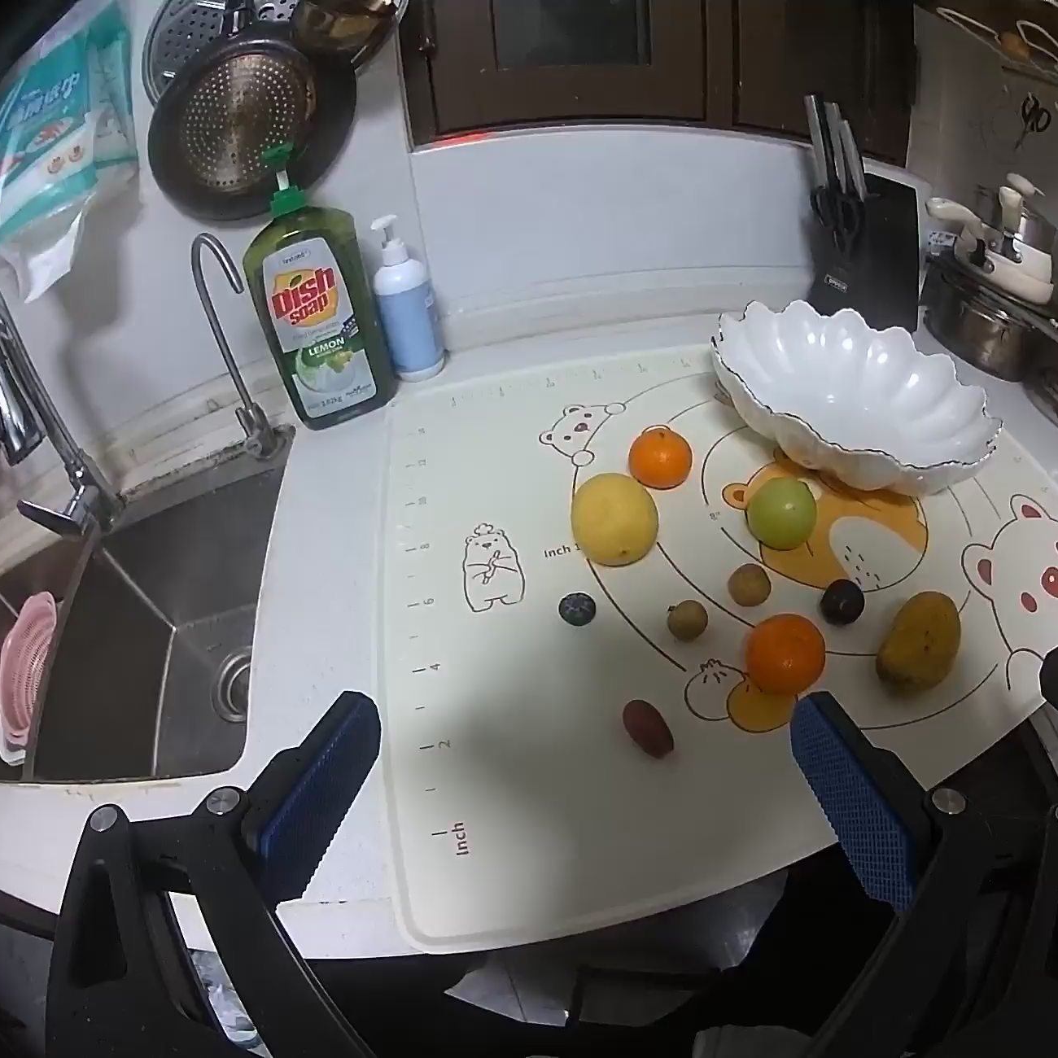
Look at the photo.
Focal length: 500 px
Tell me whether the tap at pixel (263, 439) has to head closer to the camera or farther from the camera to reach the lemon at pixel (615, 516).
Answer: closer
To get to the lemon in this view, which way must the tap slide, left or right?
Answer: right
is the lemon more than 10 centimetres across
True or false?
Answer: false
